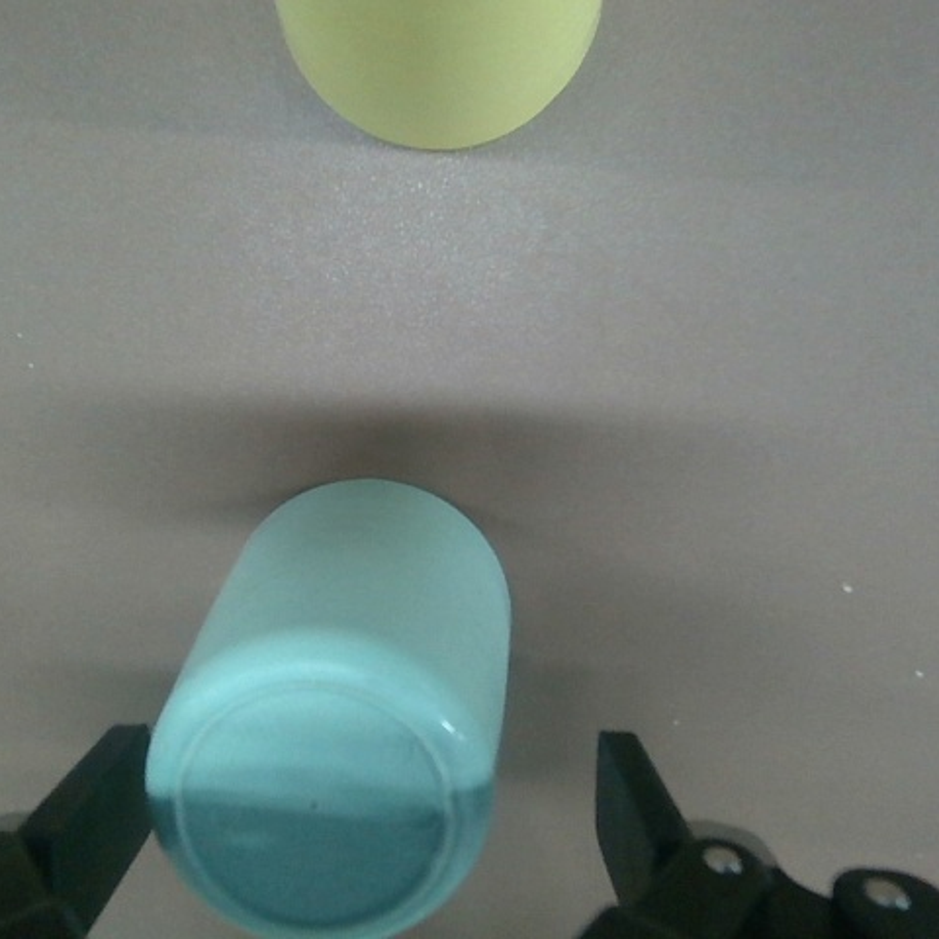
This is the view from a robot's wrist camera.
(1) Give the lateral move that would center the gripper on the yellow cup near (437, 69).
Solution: Right 0.5 inches.
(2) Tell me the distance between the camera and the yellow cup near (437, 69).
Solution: 5.5 inches.
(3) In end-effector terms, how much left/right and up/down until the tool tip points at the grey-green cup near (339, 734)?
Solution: Left 0.1 inches; up 1.0 inches.
